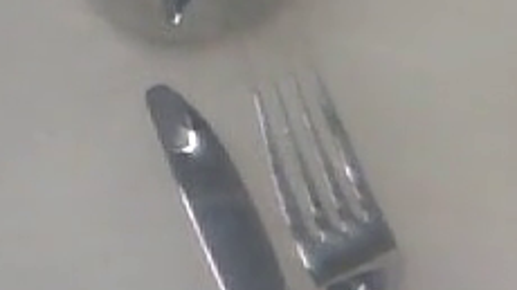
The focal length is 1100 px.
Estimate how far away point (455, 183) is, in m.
0.309
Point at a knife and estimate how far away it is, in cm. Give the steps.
Position in the image: (228, 250)
Edge pixels: (208, 262), (265, 236)
Apparent size = √((265 − 208)² + (262 − 236)²) = 63 px
True size ≈ 1.6 cm
Distance = focal length × true size ÷ apparent size = 1100 × 1.6 ÷ 63 = 27.9 cm
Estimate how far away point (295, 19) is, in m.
0.315
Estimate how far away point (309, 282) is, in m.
0.294
